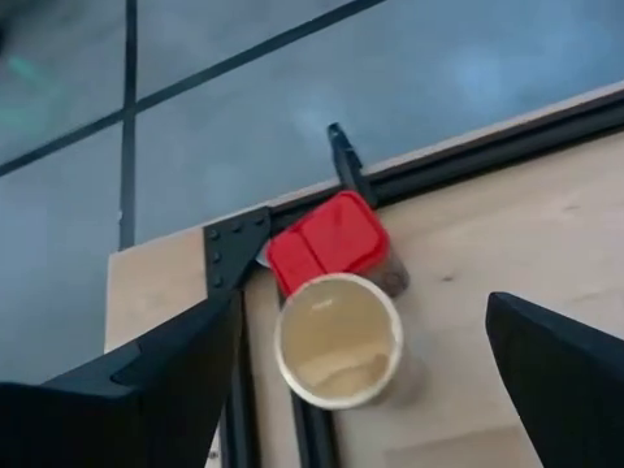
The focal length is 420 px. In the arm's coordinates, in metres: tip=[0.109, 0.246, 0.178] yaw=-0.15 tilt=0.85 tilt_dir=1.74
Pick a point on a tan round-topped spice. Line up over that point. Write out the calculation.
Tan round-topped spice: at (337, 341)
Where the gripper would land: (402, 357)
Gap right in the image ≈ -0.028 m
Gap up in the image ≈ 0.009 m
Image right, in the arm's axes = (cos(yaw), sin(yaw)) = (cos(-0.15), sin(-0.15)) = (0.989, -0.149)
Image up, in the arm's axes = (-sin(yaw), cos(yaw)) = (0.149, 0.989)
Move = gap right · image right + gap up · image up = -0.028 · (0.989, -0.149) + 0.009 · (0.149, 0.989) = (-0.026, 0.013) m
Target = tip + move = (0.109, 0.246) + (-0.026, 0.013) = (0.083, 0.259) m
Distance to move = √((-0.026)² + 0.013²) = 0.029 m
Lined up to begin with (within 0.02 m)? 0.029 ≥ 0.02, so no
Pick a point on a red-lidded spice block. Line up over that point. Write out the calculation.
Red-lidded spice block: at (329, 241)
Where the gripper would land: (402, 357)
Gap right in the image ≈ -0.038 m
Gap up in the image ≈ 0.069 m
Image right, in the arm's axes = (cos(yaw), sin(yaw)) = (cos(-0.15), sin(-0.15)) = (0.989, -0.149)
Image up, in the arm's axes = (-sin(yaw), cos(yaw)) = (0.149, 0.989)
Move = gap right · image right + gap up · image up = -0.038 · (0.989, -0.149) + 0.069 · (0.149, 0.989) = (-0.027, 0.074) m
Target = tip + move = (0.109, 0.246) + (-0.027, 0.074) = (0.082, 0.320) m
Distance to move = √((-0.027)² + 0.074²) = 0.079 m
Lined up to begin with (within 0.02 m)? 0.079 ≥ 0.02, so no
